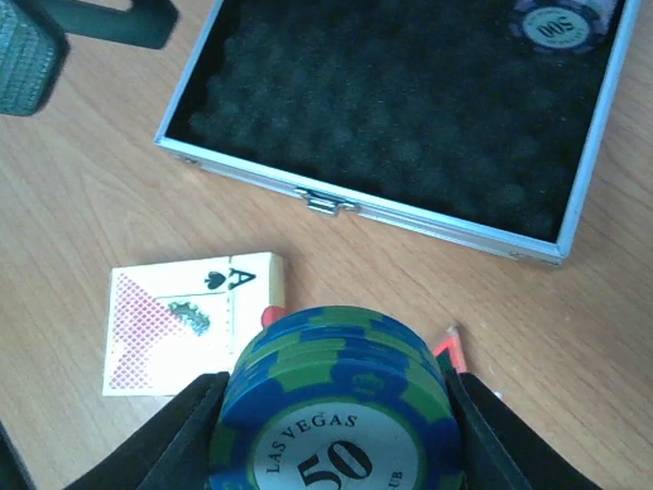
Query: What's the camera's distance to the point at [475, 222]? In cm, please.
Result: 20.1 cm
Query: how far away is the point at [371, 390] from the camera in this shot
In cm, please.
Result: 7.1 cm
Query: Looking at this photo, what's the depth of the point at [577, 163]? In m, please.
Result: 0.203 m
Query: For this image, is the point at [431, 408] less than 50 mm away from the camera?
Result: no
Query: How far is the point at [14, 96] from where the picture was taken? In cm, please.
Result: 8.1 cm
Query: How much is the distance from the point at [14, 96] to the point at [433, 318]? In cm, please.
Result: 18.7 cm
